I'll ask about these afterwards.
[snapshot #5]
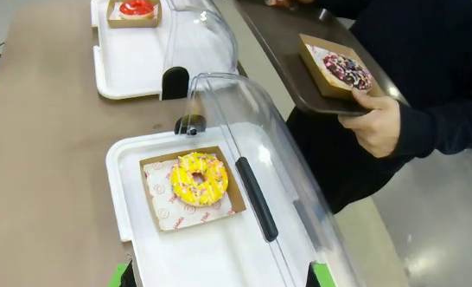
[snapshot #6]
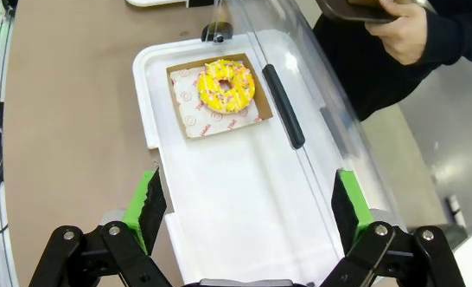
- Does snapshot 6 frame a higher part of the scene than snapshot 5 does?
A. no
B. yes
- A
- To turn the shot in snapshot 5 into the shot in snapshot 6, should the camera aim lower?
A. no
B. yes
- B
